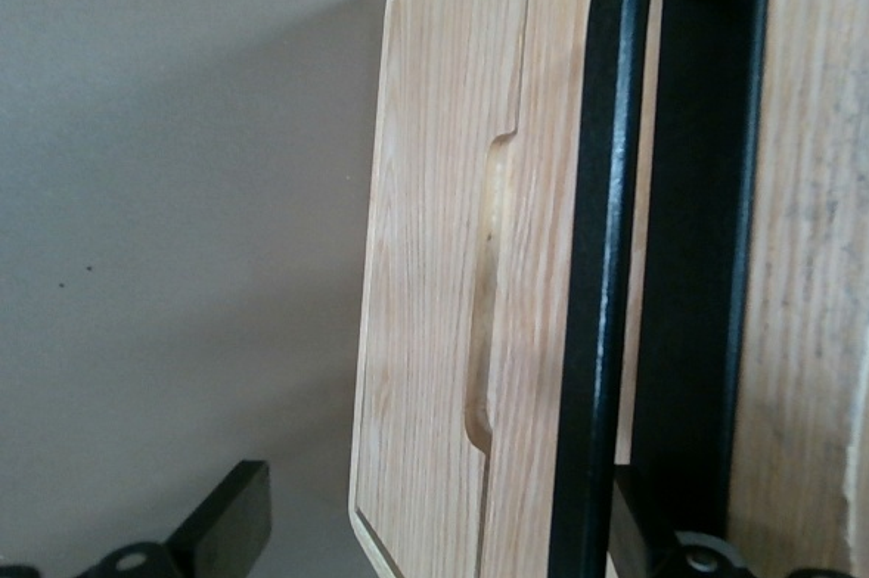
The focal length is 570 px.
**Question:** in gripper-cam coordinates, is the handle near (596, 267) an up move or a down move?
**Answer:** Up.

**Question:** right shift needed to reach the handle near (596, 267)? Answer yes or no.
**Answer:** Yes.

